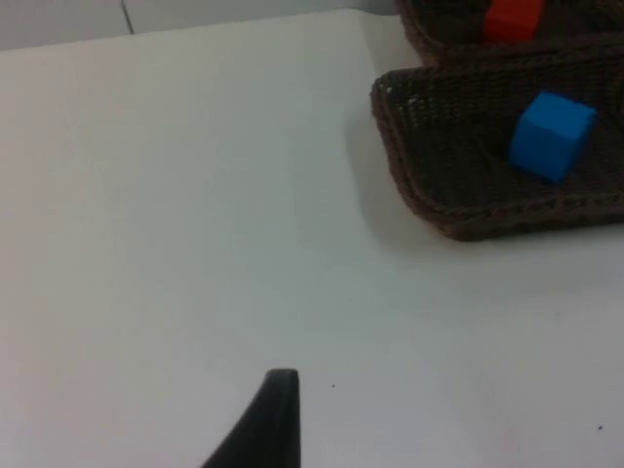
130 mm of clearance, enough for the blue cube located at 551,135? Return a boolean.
true
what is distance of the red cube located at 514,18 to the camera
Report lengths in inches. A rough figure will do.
24 in
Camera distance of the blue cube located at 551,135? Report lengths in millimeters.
500 mm
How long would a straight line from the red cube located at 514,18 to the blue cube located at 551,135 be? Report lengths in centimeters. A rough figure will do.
17 cm
